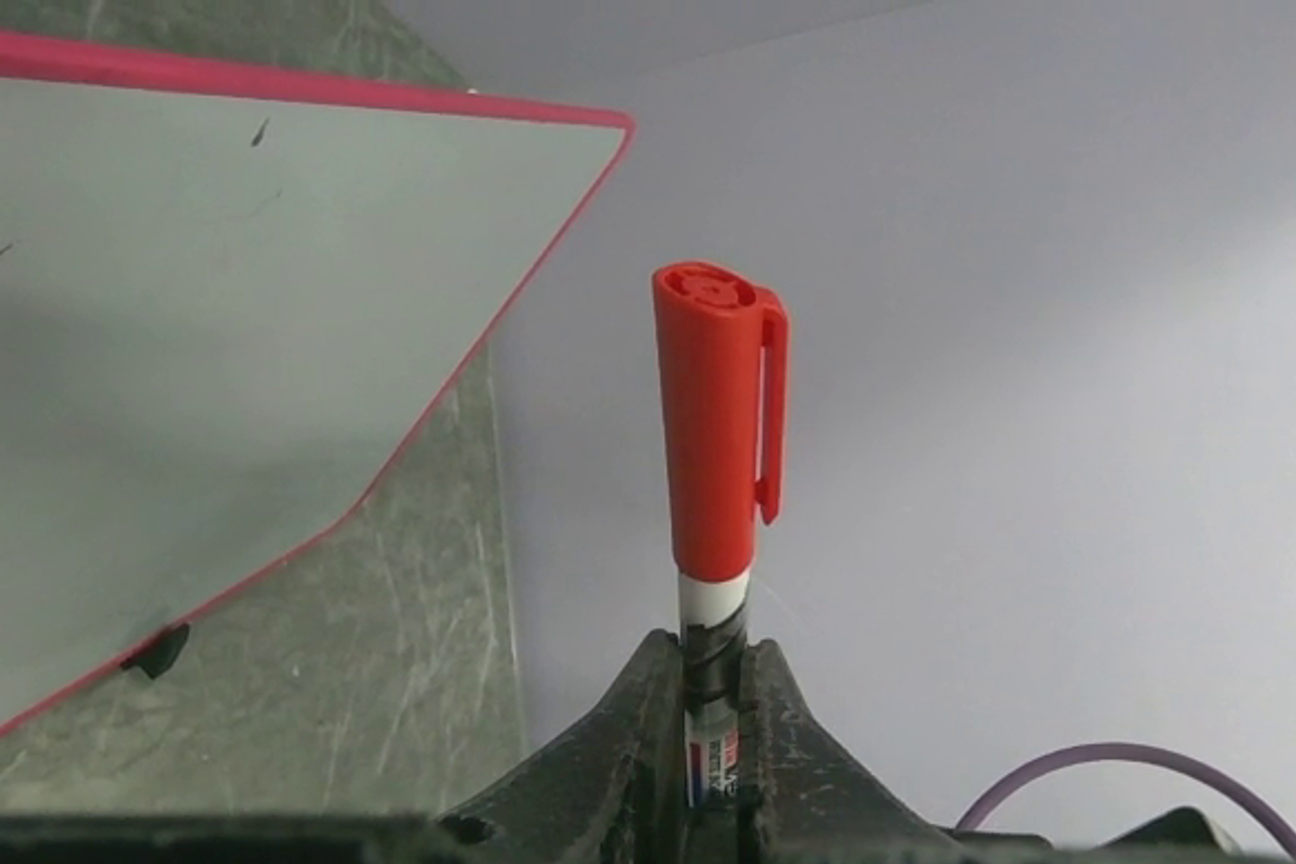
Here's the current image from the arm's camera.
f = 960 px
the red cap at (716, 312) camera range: 4.1 in.
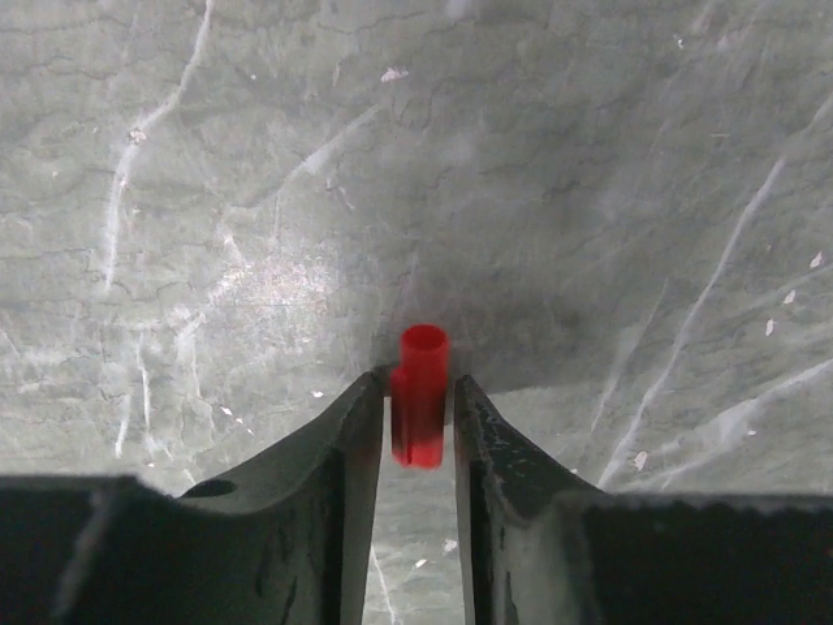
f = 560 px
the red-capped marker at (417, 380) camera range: 5.4 in.
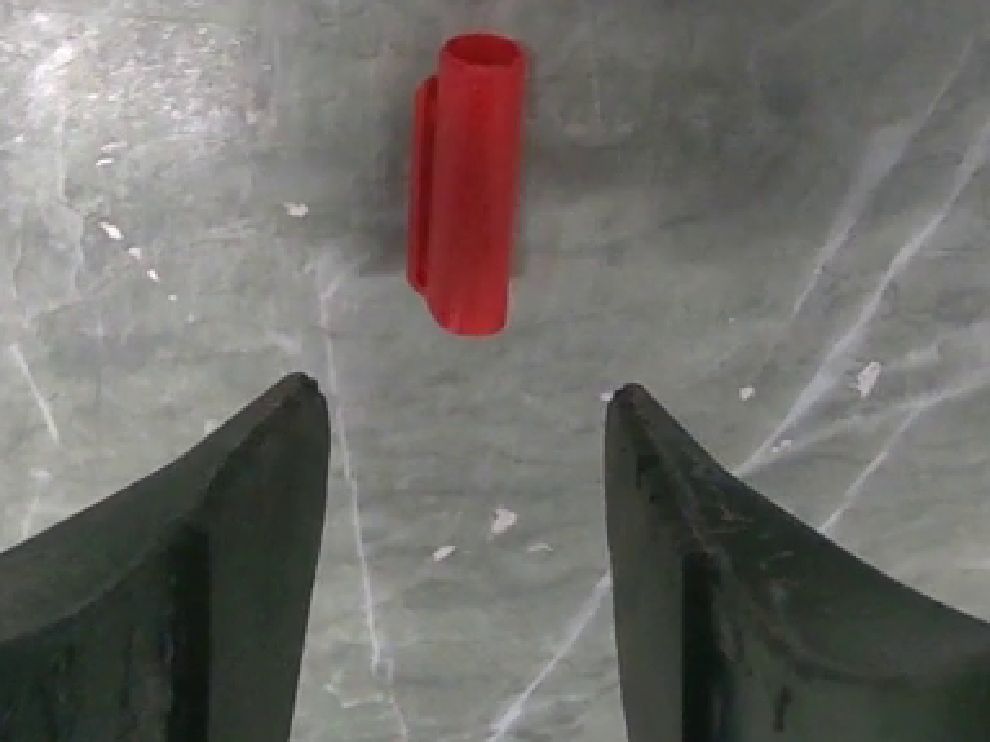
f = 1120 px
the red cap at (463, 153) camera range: 5.7 in.
